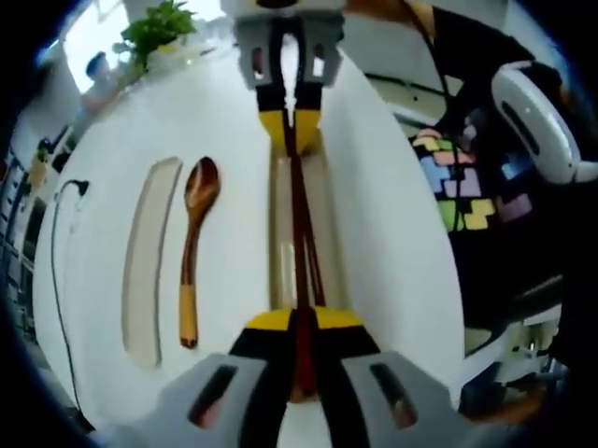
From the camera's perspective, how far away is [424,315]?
127 mm

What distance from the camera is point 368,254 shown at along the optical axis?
0.152 meters

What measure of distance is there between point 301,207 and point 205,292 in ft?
0.359

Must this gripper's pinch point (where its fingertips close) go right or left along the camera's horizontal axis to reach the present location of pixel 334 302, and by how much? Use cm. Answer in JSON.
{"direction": "right", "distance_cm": 2.4}

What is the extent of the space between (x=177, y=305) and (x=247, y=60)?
21.2 centimetres

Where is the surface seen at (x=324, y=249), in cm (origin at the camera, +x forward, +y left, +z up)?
(15.4, -1.6, -2.3)

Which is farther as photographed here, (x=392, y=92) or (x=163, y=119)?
(x=392, y=92)

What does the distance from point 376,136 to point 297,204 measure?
0.142m

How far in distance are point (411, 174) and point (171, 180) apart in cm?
28.0

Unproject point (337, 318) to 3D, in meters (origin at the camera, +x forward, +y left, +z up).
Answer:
(0.087, -0.016, -0.048)

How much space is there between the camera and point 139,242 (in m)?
0.158

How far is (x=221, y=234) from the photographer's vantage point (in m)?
0.162

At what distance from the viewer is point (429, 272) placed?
0.143 m

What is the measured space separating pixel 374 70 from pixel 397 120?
2.078 m

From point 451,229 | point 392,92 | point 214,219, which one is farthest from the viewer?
point 392,92

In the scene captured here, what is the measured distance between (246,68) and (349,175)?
13.9 cm

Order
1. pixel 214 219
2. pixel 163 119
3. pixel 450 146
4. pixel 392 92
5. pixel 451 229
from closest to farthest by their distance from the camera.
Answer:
pixel 214 219 < pixel 451 229 < pixel 450 146 < pixel 163 119 < pixel 392 92

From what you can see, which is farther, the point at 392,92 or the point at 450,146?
the point at 392,92

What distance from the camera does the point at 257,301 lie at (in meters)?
0.137

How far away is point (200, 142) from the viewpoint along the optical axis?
220 millimetres

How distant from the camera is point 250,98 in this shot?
0.266 m

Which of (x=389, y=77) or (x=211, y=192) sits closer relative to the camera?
(x=211, y=192)

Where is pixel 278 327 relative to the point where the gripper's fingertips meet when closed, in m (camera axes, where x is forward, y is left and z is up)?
(-0.043, 0.009, 0.001)

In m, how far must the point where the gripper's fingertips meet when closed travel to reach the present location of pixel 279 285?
0.024

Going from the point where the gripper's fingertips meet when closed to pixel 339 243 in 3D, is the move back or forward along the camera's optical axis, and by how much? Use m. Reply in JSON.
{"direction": "forward", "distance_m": 0.032}

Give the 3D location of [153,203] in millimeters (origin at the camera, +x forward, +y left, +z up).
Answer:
(180, 178, 22)

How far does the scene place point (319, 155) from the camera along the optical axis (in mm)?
199
